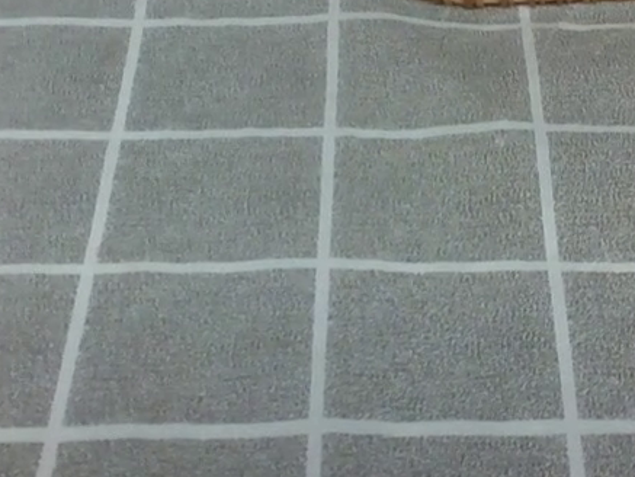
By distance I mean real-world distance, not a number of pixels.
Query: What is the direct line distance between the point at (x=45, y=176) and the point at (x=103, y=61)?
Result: I get 39 millimetres.
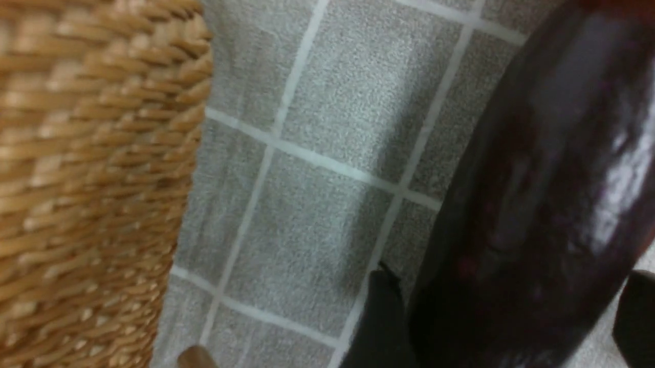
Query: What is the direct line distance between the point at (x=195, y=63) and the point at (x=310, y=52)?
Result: I get 31 millimetres.
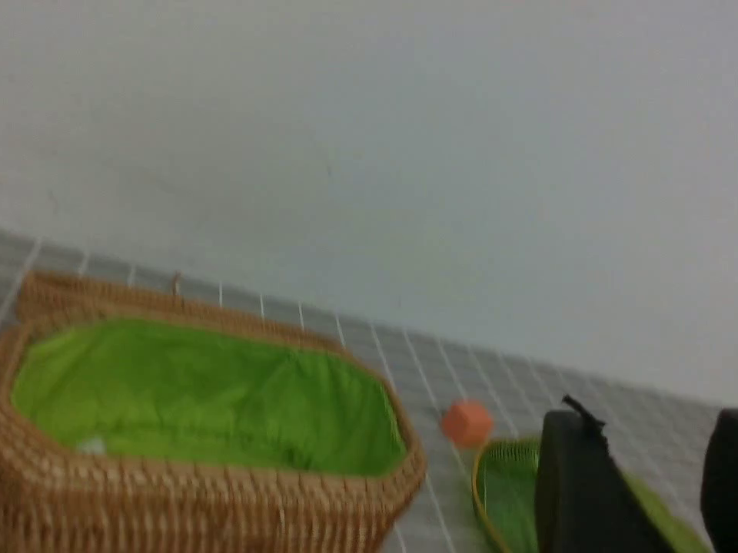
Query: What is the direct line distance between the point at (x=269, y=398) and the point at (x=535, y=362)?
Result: I get 503 millimetres.
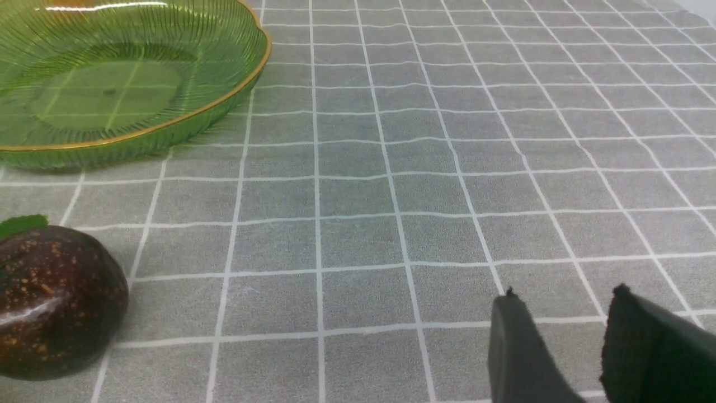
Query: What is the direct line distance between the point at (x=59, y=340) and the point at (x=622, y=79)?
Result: I get 446 millimetres.
